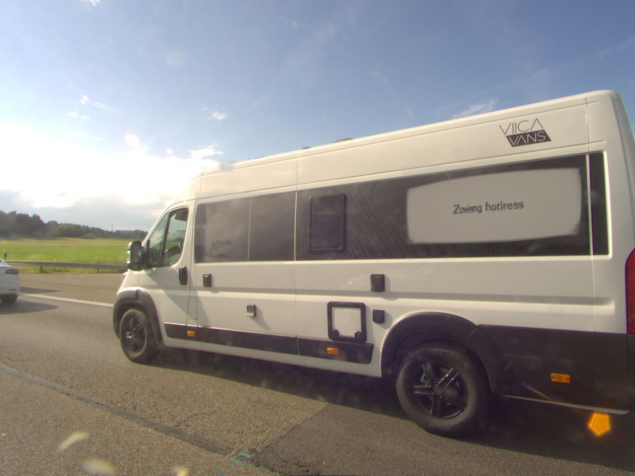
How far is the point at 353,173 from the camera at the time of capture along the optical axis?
355 centimetres

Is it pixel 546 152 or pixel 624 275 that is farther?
pixel 546 152

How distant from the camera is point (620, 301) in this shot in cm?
245

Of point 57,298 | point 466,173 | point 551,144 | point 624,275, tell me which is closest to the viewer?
point 624,275

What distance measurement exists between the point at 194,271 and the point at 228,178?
43.8 inches

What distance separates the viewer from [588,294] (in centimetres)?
254

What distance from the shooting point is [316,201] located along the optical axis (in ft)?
12.4

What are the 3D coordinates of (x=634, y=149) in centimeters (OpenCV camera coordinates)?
(204, -54, 250)

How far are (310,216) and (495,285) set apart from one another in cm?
172

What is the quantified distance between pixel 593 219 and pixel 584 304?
543 mm

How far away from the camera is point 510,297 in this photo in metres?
2.79

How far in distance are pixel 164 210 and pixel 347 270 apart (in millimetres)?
2779

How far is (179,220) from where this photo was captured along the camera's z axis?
211 inches

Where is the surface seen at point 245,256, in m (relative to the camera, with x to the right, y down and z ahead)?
(-0.76, 0.19, 4.12)

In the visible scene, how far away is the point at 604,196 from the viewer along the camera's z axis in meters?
2.52

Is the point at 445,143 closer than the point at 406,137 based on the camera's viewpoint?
Yes

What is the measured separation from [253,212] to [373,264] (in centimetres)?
147

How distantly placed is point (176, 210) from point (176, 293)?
3.22ft

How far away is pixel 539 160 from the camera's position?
2774 millimetres

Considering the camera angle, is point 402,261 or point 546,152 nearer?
point 546,152

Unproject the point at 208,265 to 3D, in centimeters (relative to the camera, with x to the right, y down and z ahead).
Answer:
(-123, 30, 443)

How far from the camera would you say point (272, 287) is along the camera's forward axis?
3.93 m

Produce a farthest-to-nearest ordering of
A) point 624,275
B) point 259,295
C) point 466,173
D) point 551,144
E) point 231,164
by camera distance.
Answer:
point 231,164
point 259,295
point 466,173
point 551,144
point 624,275
